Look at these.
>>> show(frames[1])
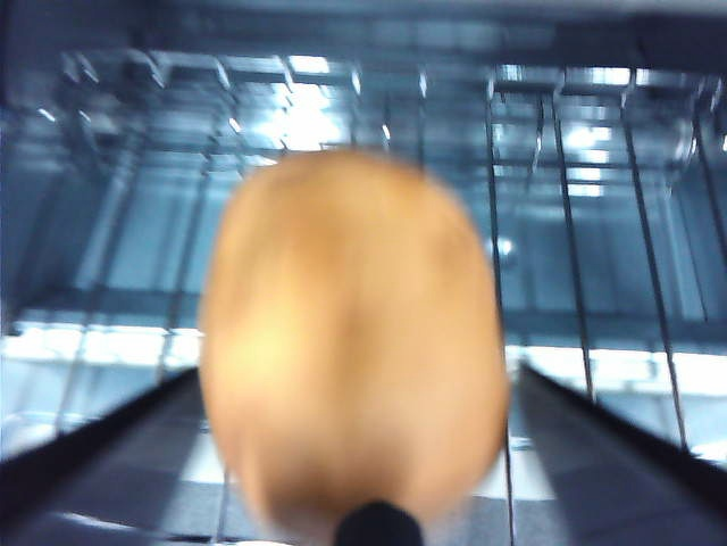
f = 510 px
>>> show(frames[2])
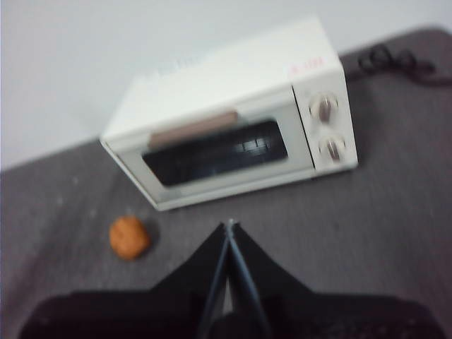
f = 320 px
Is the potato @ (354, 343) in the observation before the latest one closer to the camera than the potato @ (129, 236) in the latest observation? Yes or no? Yes
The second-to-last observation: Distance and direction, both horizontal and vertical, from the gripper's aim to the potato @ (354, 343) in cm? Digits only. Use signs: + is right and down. (-0.3, -3.2)
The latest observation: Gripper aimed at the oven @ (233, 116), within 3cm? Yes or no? Yes
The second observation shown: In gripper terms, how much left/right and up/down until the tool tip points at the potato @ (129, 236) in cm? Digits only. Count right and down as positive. (-16.8, +22.3)
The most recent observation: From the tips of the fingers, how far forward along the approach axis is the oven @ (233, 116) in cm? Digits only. 30.4
